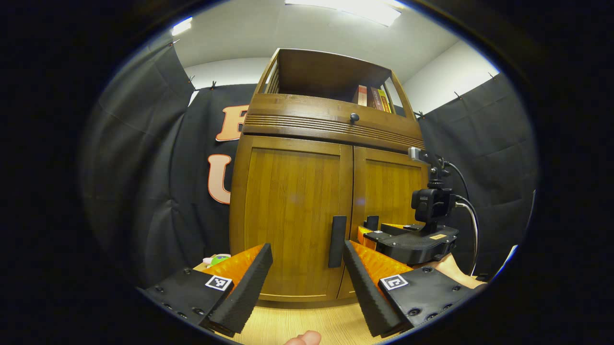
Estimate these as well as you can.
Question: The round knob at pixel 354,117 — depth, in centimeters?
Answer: 27.9 centimeters

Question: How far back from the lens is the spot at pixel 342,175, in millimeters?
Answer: 269 millimeters

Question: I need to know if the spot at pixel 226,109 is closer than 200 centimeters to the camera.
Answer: yes

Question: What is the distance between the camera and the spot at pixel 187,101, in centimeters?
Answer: 77.7 centimeters

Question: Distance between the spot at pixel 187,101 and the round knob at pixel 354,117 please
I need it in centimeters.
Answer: 123.8 centimeters

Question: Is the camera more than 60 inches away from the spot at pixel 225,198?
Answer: no

